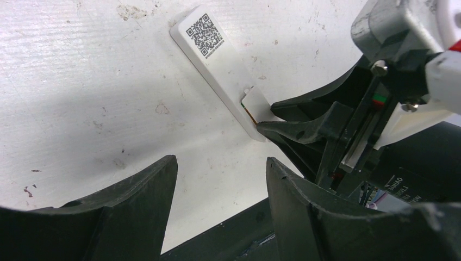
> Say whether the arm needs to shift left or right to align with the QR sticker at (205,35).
Left, judging by the image.
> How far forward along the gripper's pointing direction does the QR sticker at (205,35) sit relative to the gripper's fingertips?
Still 10.9 cm.
